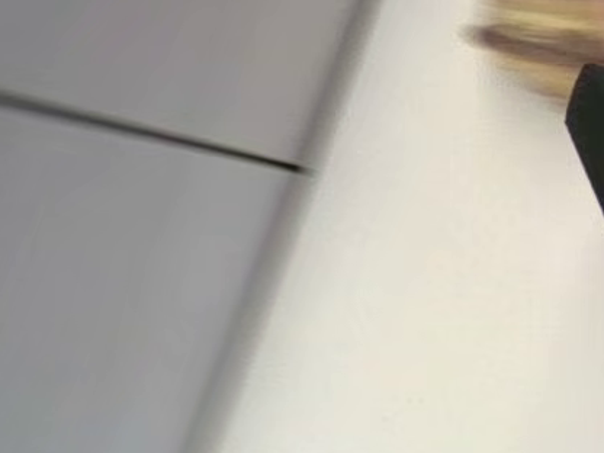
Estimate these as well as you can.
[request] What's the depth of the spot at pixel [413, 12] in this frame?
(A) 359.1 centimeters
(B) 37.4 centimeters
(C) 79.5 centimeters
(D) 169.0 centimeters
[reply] (B) 37.4 centimeters
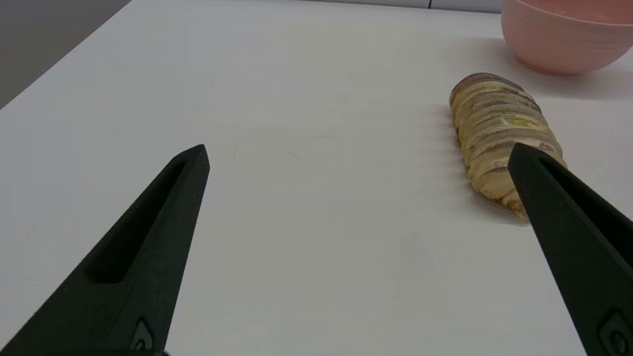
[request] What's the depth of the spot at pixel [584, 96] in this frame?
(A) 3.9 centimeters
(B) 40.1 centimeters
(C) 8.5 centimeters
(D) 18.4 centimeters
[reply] (B) 40.1 centimeters
